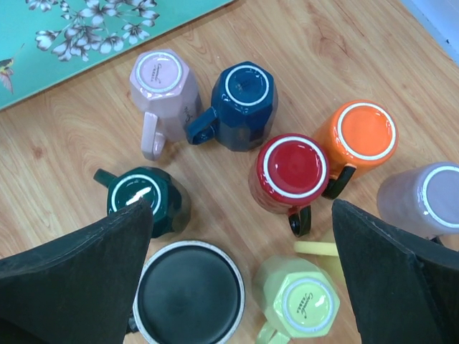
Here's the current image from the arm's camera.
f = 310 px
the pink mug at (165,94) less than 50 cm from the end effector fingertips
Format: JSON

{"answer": true}

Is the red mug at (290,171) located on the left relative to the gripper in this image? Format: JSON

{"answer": false}

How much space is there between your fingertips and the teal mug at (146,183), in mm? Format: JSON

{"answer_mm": 169}

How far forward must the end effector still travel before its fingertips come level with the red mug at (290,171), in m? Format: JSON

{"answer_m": 0.132}

